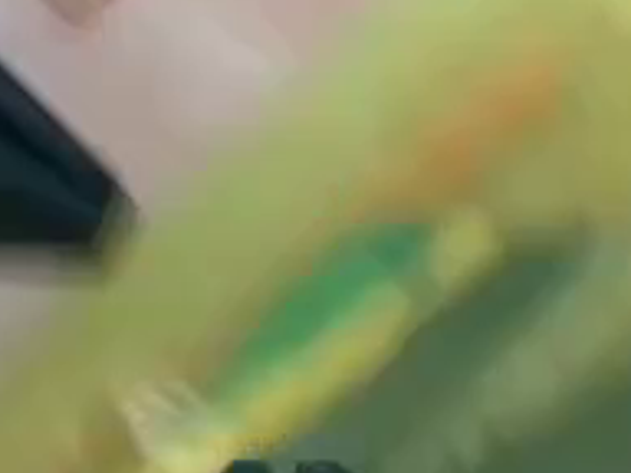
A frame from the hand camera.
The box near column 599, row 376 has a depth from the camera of 0.211 metres.
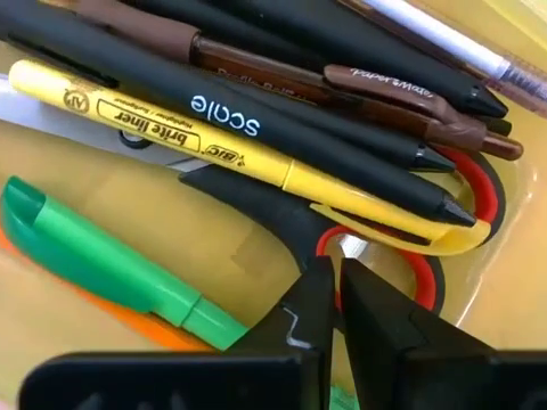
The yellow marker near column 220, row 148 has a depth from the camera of 0.103 metres.
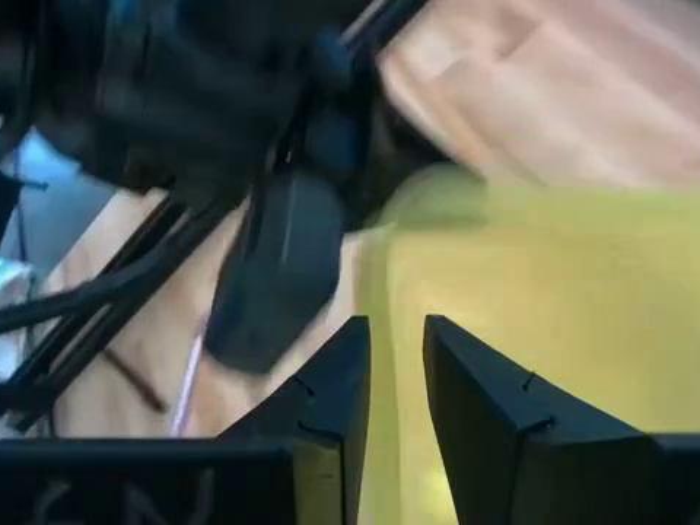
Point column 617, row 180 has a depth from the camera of 0.292 metres.
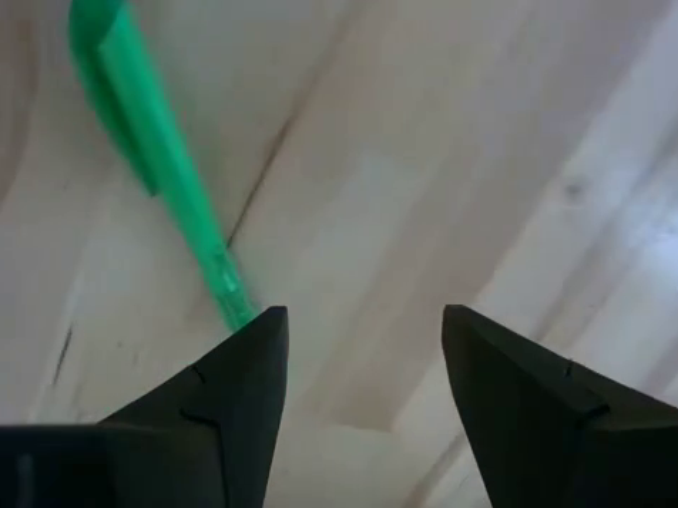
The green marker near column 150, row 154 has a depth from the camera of 0.139 metres.
